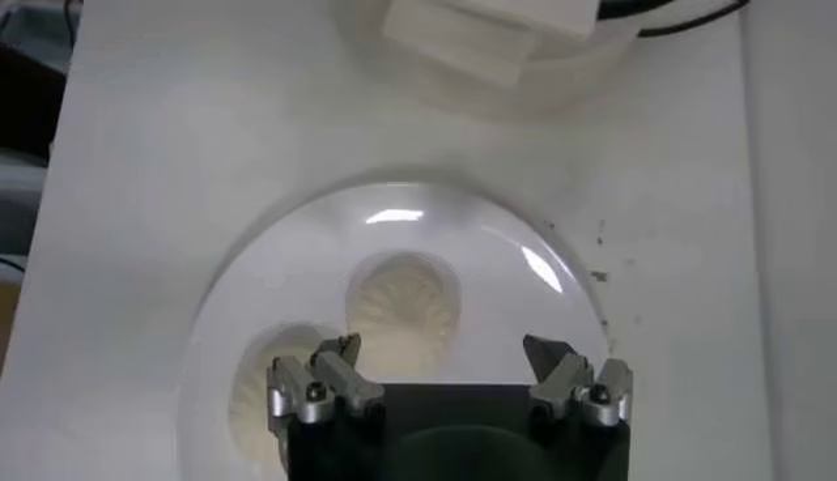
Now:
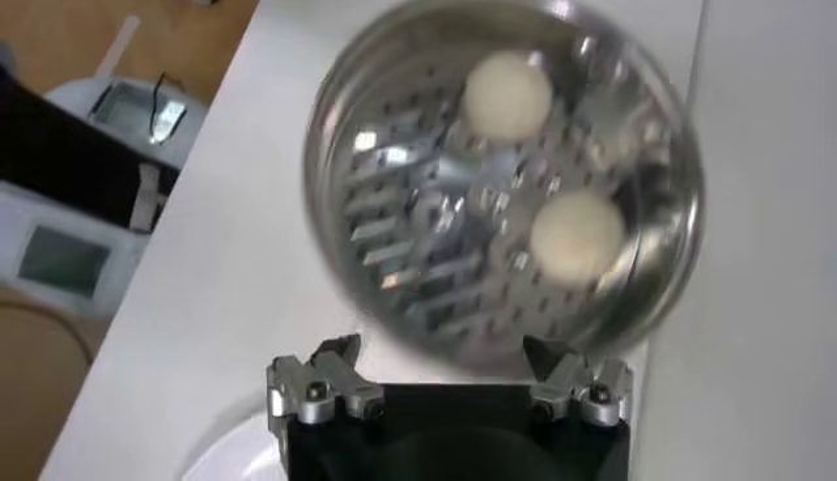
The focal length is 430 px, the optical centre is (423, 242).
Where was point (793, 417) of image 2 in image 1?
out of view
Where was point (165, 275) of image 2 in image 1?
[108, 93]
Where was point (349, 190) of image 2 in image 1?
out of view
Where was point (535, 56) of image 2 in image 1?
out of view
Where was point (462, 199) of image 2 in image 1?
out of view
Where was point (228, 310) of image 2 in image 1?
[206, 122]
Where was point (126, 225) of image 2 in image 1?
hidden
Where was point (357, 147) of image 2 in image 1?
out of view
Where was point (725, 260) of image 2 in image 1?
out of view
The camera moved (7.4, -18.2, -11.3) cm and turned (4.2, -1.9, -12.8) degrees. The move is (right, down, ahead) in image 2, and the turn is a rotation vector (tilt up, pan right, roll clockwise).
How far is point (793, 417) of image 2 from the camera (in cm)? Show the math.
Match in image 1: out of view, so can't triangulate
Depth ≈ 51.8 cm
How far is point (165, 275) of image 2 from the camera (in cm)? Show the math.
Match in image 1: (108, 93)
Lens distortion: small
Without the rotation = (108, 93) rotated by (-4.2, 1.9, 12.8) degrees = (172, 69)
Shift in y = 69 - 275 = -206 px
Pixels from centre = 69 - 242 = -173 px
Depth = (focal length × move down - pixels from centre × move ahead) / shift = (430 × (-18.2) - (-173) × (-11.3)) / (-206) = (-7826 - 1954.9) / (-206) = -9780.9 / (-206) = 47.5 cm
